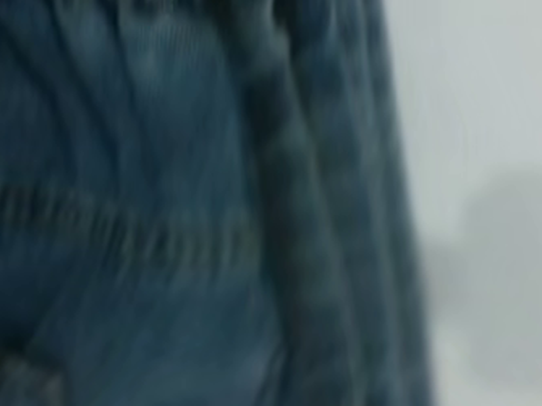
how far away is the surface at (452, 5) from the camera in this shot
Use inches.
Around 10.6 inches
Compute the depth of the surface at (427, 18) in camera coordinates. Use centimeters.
Around 27.1 centimeters
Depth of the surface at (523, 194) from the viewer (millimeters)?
Around 273 millimeters
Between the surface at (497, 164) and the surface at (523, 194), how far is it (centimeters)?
Around 1.1 centimeters
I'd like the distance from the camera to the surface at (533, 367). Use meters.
Around 0.277 meters
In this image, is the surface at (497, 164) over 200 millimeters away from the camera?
Yes
